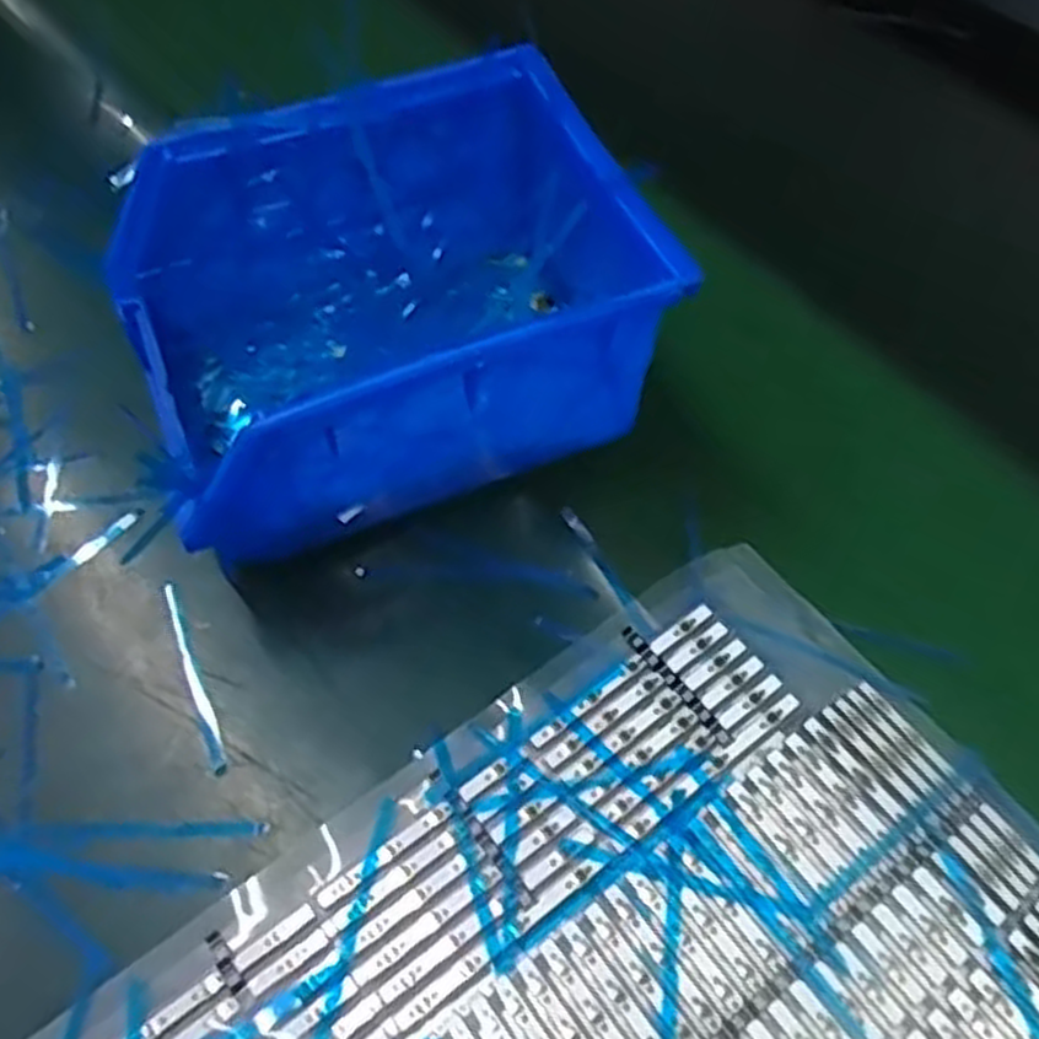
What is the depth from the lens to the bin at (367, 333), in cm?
28.3
